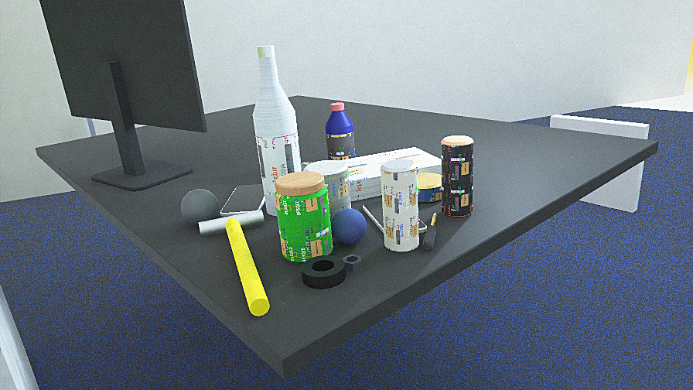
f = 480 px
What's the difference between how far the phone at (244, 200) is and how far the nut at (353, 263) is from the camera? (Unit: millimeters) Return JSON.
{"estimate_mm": 286}

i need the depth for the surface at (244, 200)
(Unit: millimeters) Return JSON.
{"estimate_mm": 973}

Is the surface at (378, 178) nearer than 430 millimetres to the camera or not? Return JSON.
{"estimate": false}

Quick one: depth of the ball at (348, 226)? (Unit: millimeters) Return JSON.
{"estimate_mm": 739}

